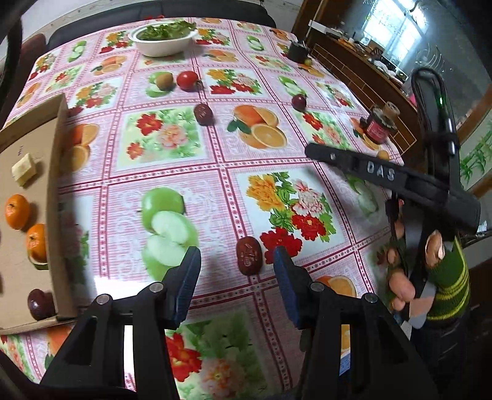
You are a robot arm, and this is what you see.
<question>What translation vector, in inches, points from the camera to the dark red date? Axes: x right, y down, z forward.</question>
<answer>0.4, 1.6, 5.4</answer>
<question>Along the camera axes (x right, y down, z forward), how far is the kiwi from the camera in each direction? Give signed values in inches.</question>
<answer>-4.2, -6.9, 8.8</answer>
